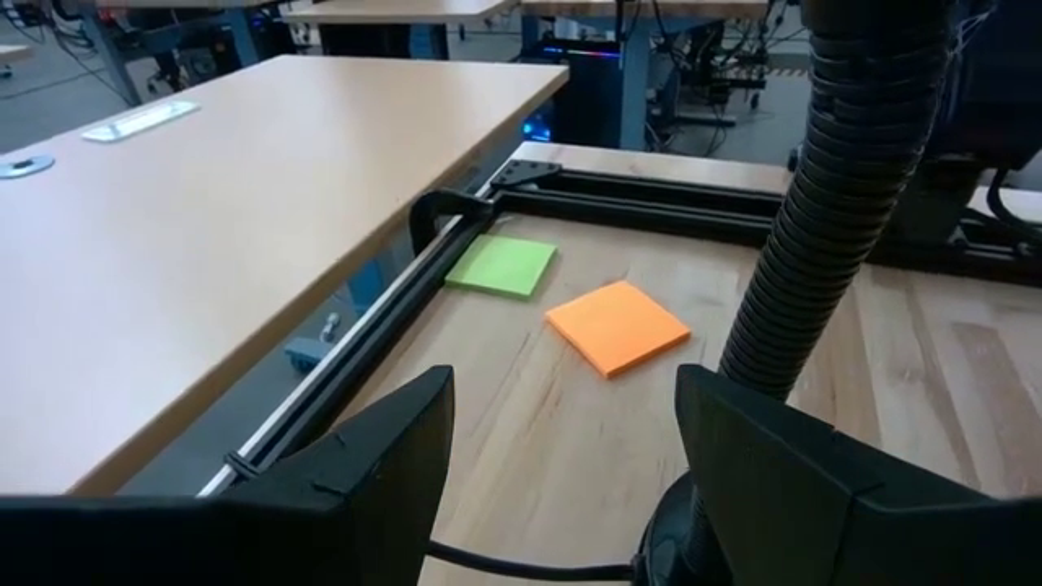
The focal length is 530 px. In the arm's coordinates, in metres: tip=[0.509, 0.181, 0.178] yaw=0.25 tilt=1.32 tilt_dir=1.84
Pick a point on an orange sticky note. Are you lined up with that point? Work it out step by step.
Orange sticky note: pixel (616, 326)
Spot straight below the gripper: below the image
Error right in the image ≈ 0.046 m
Error up in the image ≈ 0.224 m
Image right, in the arm's axes = (cos(yaw), sin(yaw)) = (cos(0.25), sin(0.25)) = (0.969, 0.247)
Image up, in the arm's axes = (-sin(yaw), cos(yaw)) = (-0.247, 0.969)
Move = error right × image right + error up × image up = 0.046 × (0.969, 0.247) + 0.224 × (-0.247, 0.969) = (-0.011, 0.228) m
Target = tip + move = (0.509, 0.181) + (-0.011, 0.228) = (0.498, 0.409) m
Distance to move = √((-0.011)² + 0.228²) = 0.228 m
Lined up (within 0.02 m)? 0.228 ≥ 0.02, so no
